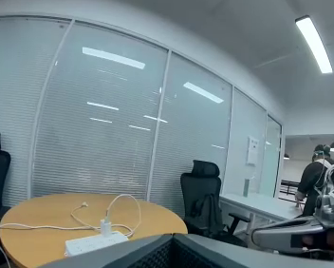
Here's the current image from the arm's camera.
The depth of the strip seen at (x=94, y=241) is 0.38 m.
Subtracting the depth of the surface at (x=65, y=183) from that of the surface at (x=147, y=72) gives 0.47 m.
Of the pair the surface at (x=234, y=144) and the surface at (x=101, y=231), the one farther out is the surface at (x=234, y=144).
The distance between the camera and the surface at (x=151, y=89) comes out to 1.48 m.
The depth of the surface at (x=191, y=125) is 1.63 m.
